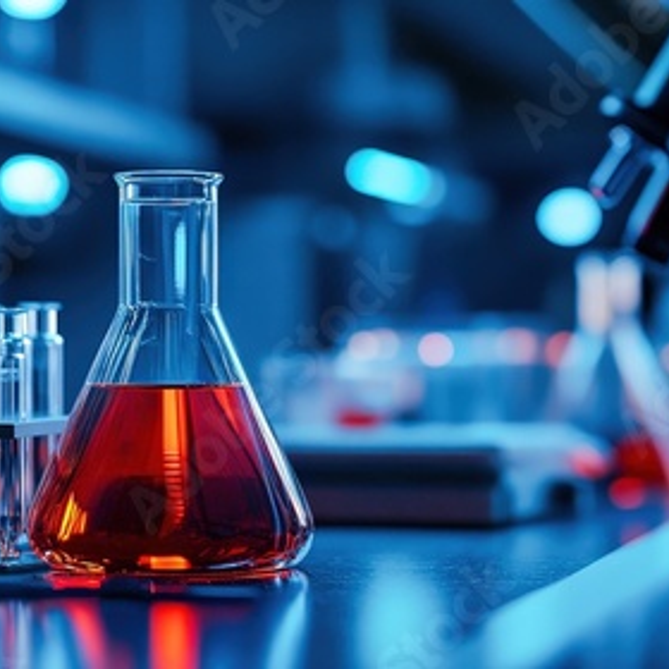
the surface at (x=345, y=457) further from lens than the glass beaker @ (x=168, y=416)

yes

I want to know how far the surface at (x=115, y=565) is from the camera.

0.896m

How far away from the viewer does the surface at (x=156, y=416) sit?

0.900m

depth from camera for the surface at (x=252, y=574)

0.903m

